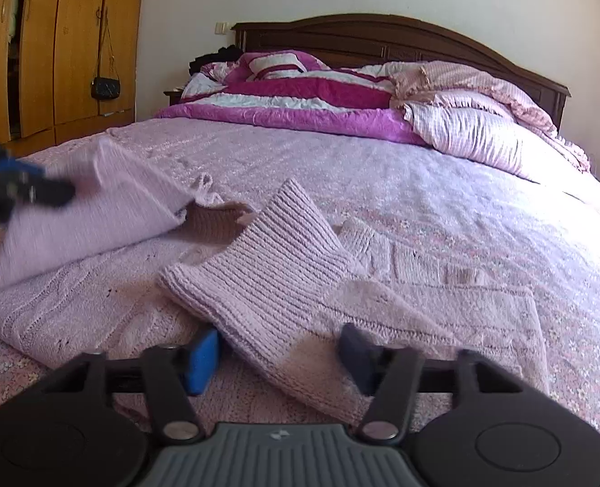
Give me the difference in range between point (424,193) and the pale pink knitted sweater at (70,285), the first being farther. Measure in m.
0.39 m

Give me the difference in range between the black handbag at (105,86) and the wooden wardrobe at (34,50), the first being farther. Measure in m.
0.69 m

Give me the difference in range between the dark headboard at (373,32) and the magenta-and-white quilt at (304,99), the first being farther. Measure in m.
0.24 m

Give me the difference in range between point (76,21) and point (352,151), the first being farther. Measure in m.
0.69 m

